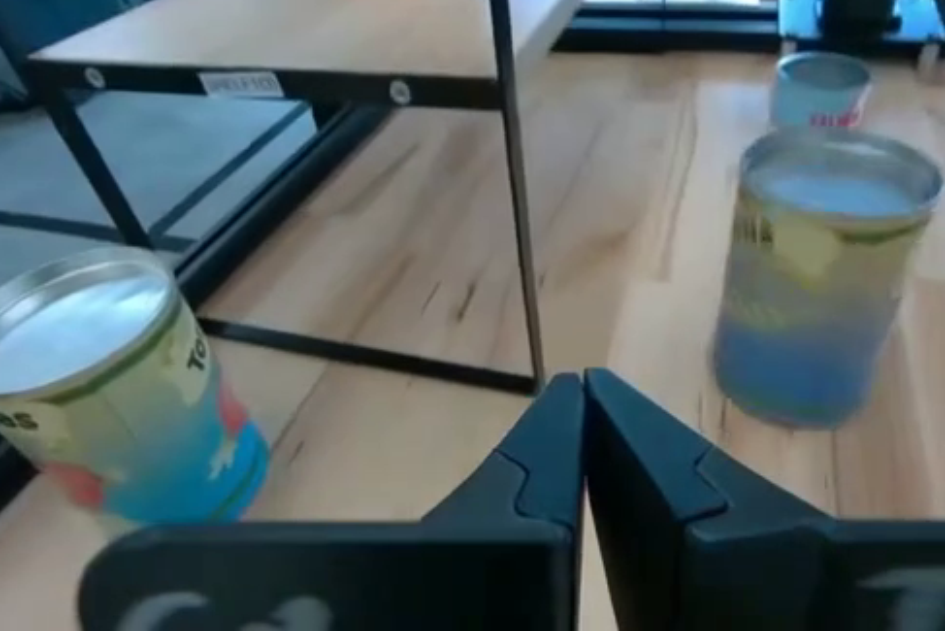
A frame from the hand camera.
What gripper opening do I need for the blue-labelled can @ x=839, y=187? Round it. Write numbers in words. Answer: six centimetres
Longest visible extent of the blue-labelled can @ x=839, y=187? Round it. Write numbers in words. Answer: twelve centimetres
